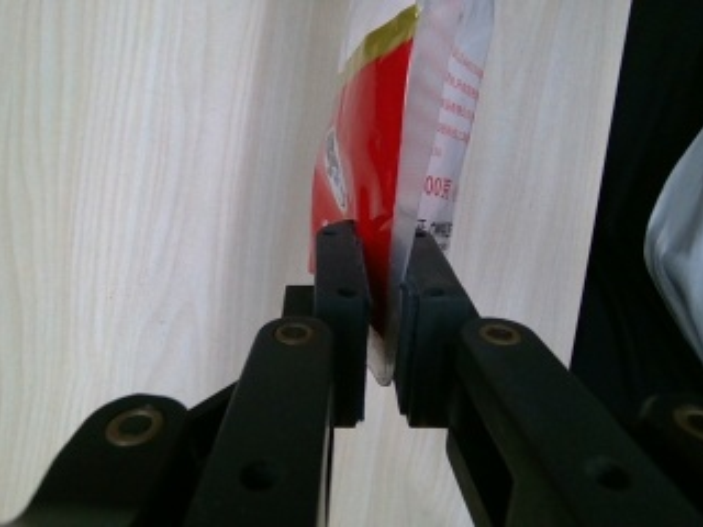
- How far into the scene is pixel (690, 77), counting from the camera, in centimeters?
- 36.1 centimeters.
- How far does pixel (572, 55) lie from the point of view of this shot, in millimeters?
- 290 millimeters.
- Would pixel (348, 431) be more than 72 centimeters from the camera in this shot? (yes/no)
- No.
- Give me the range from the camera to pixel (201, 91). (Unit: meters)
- 0.295 meters.
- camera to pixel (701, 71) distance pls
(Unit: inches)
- 14.2 inches.
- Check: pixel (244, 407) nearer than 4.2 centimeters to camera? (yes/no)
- No.
